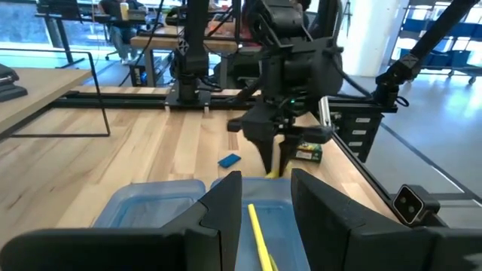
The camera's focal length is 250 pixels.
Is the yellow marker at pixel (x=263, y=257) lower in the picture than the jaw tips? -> Yes
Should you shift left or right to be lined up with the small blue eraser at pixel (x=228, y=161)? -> Left
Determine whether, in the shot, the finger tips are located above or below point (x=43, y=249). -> Above
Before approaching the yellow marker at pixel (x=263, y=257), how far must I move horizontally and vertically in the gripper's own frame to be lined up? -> Right 14mm, down 182mm
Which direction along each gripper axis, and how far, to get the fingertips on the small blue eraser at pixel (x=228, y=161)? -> Left 41mm, down 152mm, forward 340mm
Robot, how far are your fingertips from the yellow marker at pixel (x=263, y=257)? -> About 225mm
